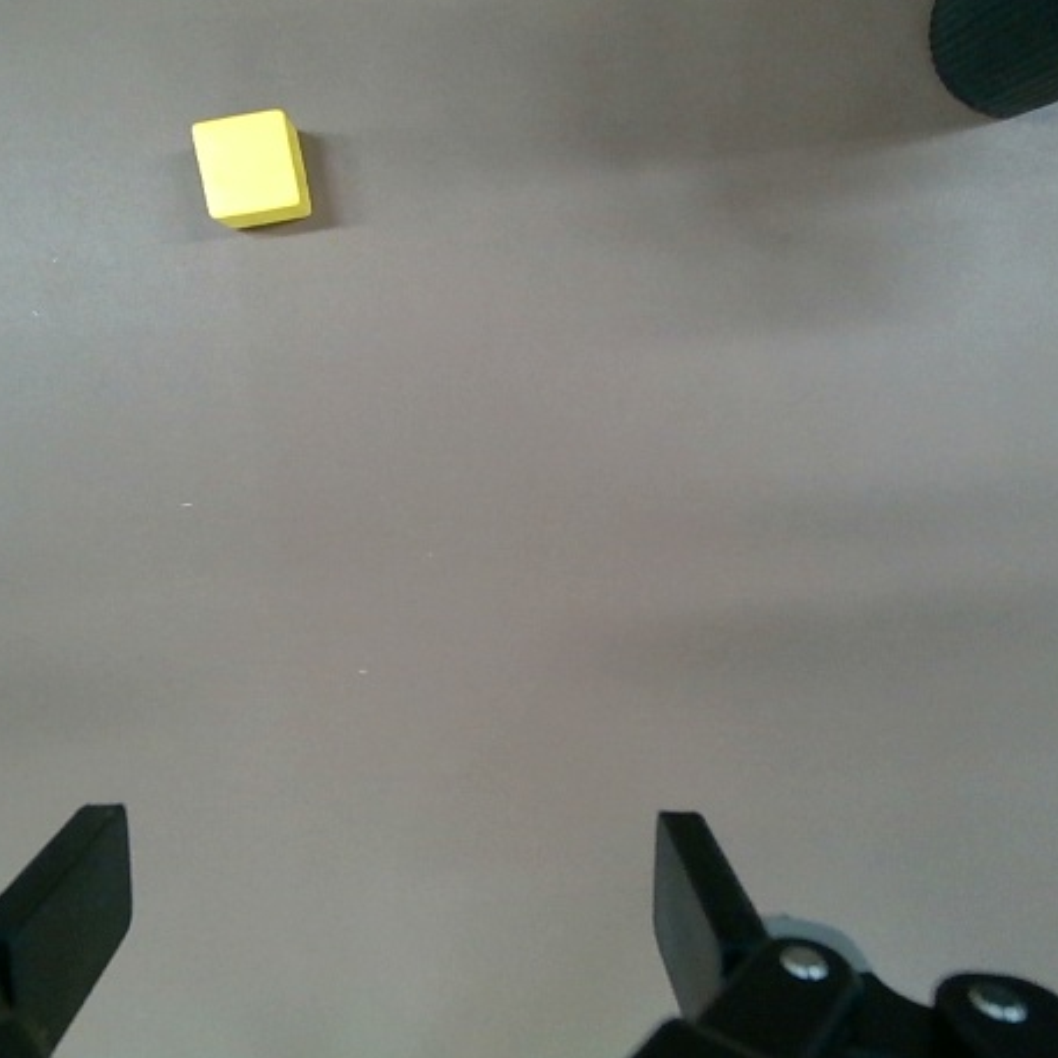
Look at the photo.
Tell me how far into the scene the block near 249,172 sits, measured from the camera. approx. 47.2 cm
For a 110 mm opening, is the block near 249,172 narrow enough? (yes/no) yes
